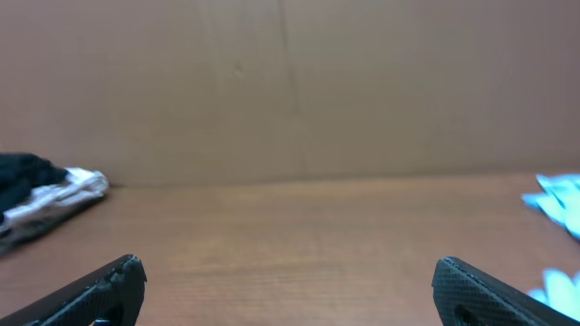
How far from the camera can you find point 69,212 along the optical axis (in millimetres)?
647

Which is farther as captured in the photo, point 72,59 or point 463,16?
point 72,59

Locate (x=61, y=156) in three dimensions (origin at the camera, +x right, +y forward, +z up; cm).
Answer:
(-57.0, 76.2, 1.6)

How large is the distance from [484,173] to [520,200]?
0.11 m

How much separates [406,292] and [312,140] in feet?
1.15

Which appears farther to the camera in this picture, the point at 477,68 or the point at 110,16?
the point at 110,16

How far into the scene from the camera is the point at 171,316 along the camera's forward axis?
0.36 metres

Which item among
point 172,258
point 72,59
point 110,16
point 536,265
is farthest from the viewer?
point 72,59

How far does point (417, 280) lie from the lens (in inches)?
14.22

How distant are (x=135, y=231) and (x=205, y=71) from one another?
12.90 inches

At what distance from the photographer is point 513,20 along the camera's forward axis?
493mm

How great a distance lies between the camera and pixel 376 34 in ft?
1.75

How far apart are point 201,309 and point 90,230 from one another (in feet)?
1.16

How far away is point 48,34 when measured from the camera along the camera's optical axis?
0.63 metres

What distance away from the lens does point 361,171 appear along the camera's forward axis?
63.8 centimetres

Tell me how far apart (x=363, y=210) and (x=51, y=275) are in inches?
19.49

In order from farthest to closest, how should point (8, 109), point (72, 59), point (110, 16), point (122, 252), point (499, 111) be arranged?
point (8, 109) > point (72, 59) > point (110, 16) > point (499, 111) > point (122, 252)

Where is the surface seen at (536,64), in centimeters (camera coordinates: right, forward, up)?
(41.2, 51.2, 16.5)

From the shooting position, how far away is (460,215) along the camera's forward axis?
1.539ft

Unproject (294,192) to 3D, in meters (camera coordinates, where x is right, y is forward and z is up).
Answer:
(0.008, 0.618, -0.058)

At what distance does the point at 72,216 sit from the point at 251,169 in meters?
0.39

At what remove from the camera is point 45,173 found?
607 mm

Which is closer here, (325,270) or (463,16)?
(325,270)
